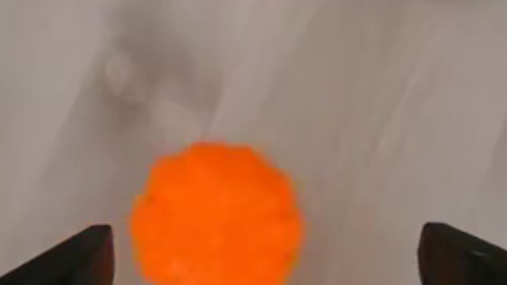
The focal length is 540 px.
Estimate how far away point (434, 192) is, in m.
0.189
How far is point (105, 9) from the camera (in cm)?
19.0
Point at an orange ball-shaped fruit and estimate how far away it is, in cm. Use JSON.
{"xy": [215, 224], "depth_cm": 15.4}
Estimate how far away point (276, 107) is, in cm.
19.0
